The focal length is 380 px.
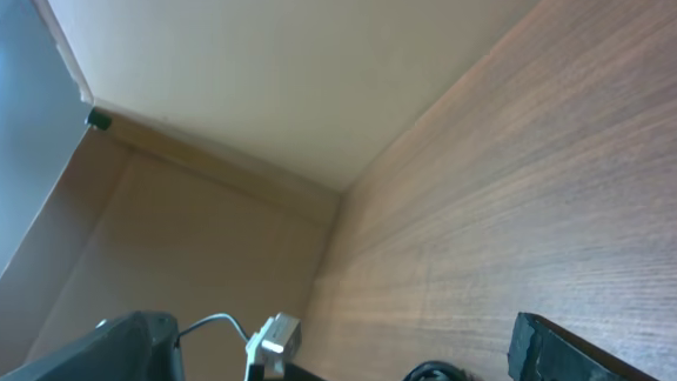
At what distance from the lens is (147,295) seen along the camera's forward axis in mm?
959

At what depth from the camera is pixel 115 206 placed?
3.296ft

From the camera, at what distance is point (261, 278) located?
40.06 inches

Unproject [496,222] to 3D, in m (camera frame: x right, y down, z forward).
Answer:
(0.152, 0.031, 0.365)

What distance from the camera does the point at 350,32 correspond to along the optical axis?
0.587 metres

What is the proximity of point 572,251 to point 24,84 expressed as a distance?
133.0 cm

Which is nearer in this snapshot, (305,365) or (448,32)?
(448,32)

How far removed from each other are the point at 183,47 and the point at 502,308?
716 millimetres

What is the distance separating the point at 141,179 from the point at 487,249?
961 millimetres

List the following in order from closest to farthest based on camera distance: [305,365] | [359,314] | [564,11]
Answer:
[564,11] < [359,314] < [305,365]

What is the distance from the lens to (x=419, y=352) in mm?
409

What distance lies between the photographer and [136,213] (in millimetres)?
1009

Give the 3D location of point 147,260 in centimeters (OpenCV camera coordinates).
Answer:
(-49.6, 18.2, 98.0)

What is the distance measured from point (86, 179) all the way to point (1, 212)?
0.691 ft

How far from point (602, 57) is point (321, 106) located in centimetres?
54.1

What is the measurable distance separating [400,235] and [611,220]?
0.350 m

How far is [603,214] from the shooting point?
0.839 ft

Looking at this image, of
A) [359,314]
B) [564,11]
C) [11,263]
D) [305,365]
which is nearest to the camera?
[564,11]

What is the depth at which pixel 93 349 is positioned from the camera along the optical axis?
2.84 inches

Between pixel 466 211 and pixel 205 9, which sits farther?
pixel 205 9

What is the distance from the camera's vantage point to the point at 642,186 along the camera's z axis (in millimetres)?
237

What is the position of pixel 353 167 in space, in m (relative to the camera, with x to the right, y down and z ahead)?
(0.038, -0.059, 0.978)

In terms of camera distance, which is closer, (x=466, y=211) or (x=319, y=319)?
(x=466, y=211)
